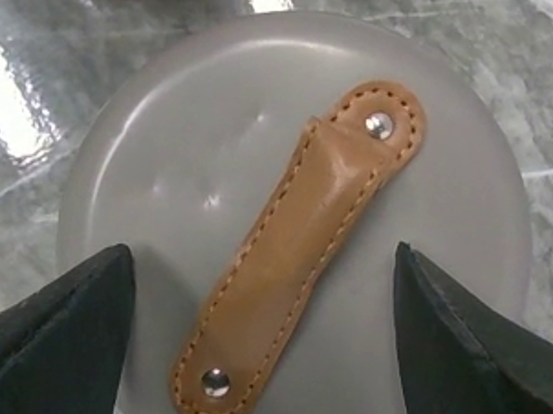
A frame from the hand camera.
(1) Distance from camera to the surface at (79,54): does it exceed 500 millimetres?
Solution: no
(2) Where along the depth axis is the surface at (65,264), counting from the camera?
Solution: 157 millimetres
(3) distance camera the surface at (456,178)
Solution: 154 millimetres
(4) Roughly how far is the surface at (182,156) from the surface at (396,119) in the actual scene?
Solution: 46 millimetres
(5) i need the depth for the surface at (390,323)
Solution: 154 millimetres
(6) Find the depth of the surface at (396,119).
Solution: 151 millimetres
(7) how far is the surface at (484,259) from the surface at (79,54) in real life
Solution: 215 millimetres
(8) Quick one: depth of the surface at (182,156)?
Solution: 153 millimetres
